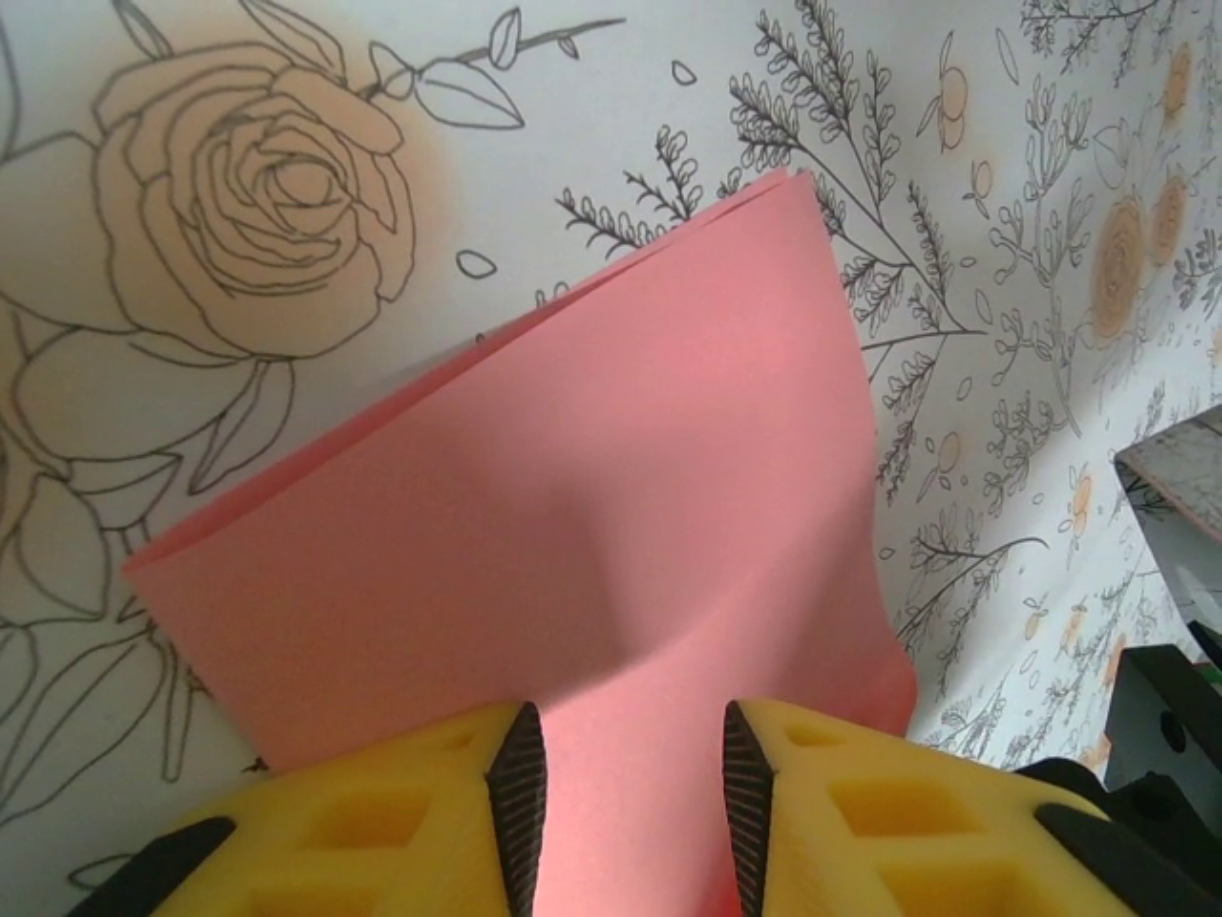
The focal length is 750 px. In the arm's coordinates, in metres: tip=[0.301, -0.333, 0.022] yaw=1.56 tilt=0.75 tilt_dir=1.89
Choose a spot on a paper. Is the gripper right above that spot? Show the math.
Paper: pixel (573, 438)
Spot straight below the gripper: (593, 707)
Gap right in the image ≈ -0.002 m
Gap up in the image ≈ 0.037 m
Image right, in the arm's axes = (cos(yaw), sin(yaw)) = (cos(1.56), sin(1.56)) = (0.011, 1.000)
Image up, in the arm's axes = (-sin(yaw), cos(yaw)) = (-1.000, 0.011)
Move = gap right * image right + gap up * image up = -0.002 * (0.011, 1.000) + 0.037 * (-1.000, 0.011) = (-0.037, -0.002) m
Target = tip + move = (0.301, -0.333) + (-0.037, -0.002) = (0.264, -0.335) m
Distance to move = sqrt((-0.037)^2 + (-0.002)^2) = 0.037 m
Lined up (within 0.02 m)? 0.037 >= 0.02, so no
